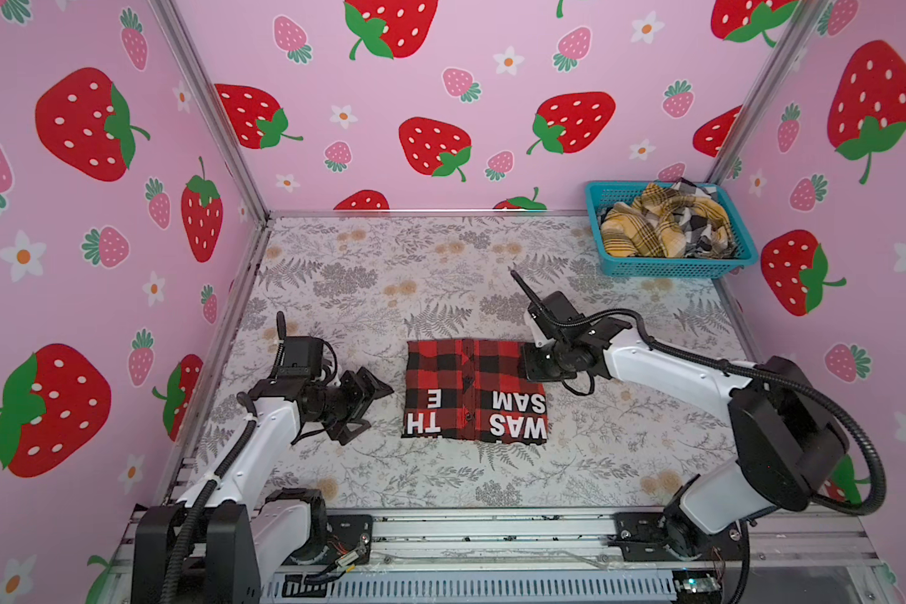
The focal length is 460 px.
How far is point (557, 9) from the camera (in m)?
0.874
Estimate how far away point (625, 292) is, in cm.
107.9
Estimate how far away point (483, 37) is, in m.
0.918
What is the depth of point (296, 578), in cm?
72.1
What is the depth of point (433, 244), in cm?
117.1
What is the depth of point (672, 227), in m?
1.070
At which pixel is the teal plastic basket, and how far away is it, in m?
(600, 195), 1.174 m
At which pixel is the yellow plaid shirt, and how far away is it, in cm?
(686, 219), 107.0 cm
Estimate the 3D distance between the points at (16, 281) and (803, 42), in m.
1.346
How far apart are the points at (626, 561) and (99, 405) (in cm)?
86.4
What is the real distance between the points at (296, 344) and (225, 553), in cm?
33.1
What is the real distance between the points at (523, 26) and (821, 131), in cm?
58.9
